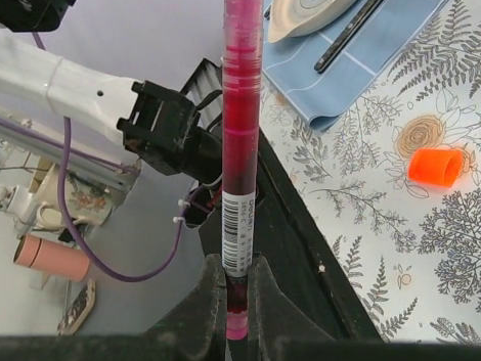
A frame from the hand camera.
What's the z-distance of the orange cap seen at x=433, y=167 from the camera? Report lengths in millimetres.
About 285 millimetres.

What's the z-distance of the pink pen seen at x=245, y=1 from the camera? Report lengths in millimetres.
About 87 millimetres.

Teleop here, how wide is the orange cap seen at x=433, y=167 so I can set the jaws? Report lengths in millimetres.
Somewhere near 34 millimetres.

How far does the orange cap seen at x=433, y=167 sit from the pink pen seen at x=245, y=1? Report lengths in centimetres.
Somewhere around 23.9 centimetres.

